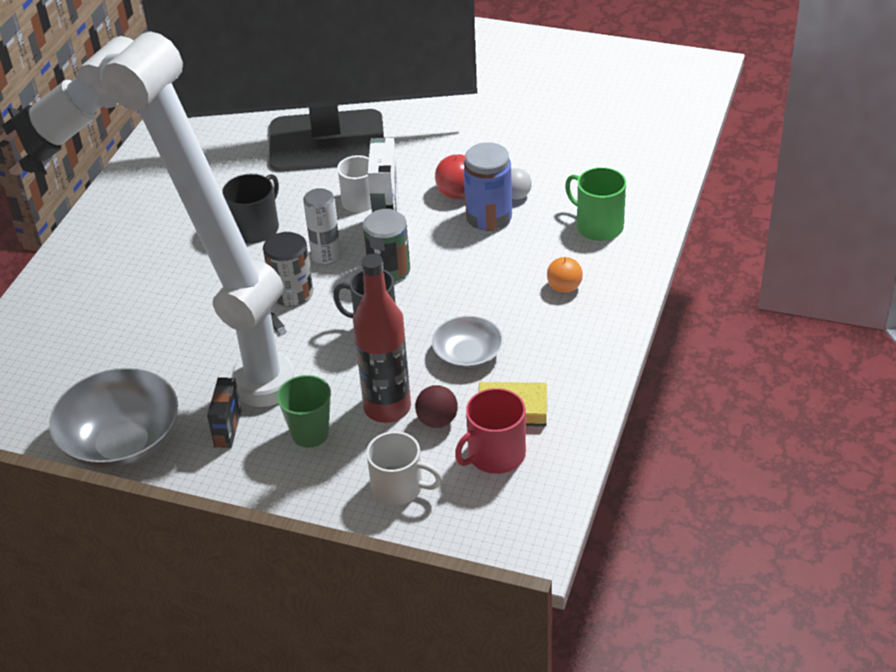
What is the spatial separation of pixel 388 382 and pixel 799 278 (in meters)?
1.402

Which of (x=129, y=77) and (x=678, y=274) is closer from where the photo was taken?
(x=129, y=77)

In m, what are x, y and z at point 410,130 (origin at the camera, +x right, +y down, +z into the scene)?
(-0.072, -0.395, 2.859)

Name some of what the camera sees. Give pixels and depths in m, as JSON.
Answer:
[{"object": "mug", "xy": [354, 184], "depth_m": 2.642}, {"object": "bowl", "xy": [115, 417], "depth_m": 2.336}]

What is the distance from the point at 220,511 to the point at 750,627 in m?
1.243

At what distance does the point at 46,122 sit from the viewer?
2233 mm

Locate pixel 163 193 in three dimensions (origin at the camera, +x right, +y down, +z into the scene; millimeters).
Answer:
(-527, -263, 2752)

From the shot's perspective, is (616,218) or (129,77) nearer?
(129,77)

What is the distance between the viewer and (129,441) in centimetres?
230.1

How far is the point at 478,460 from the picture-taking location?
87.40 inches

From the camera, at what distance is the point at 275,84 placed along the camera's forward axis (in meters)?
2.742

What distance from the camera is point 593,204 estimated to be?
8.358 feet

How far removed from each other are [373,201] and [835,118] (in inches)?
41.59

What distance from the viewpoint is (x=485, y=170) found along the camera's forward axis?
99.86 inches

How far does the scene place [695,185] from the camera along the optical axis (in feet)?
8.860

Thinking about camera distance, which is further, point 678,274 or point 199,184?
point 678,274

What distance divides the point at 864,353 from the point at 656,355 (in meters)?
0.461

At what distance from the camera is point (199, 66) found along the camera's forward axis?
8.864ft
